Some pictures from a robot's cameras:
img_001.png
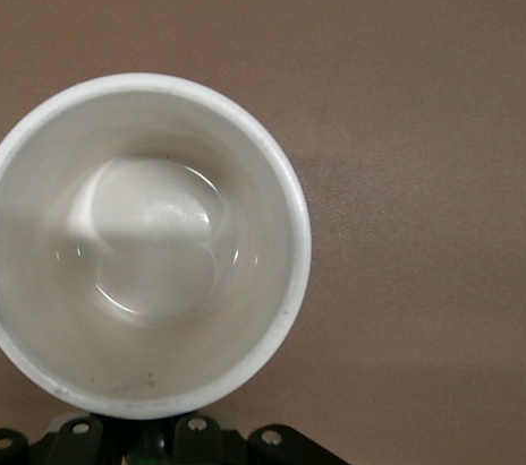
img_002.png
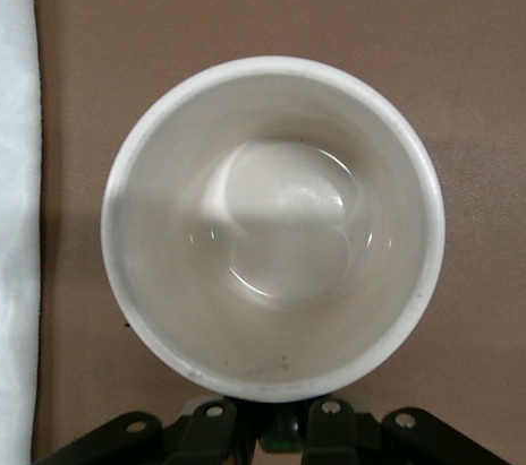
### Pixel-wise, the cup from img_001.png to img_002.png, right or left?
Right.

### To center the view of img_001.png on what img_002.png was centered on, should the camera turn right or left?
Left.

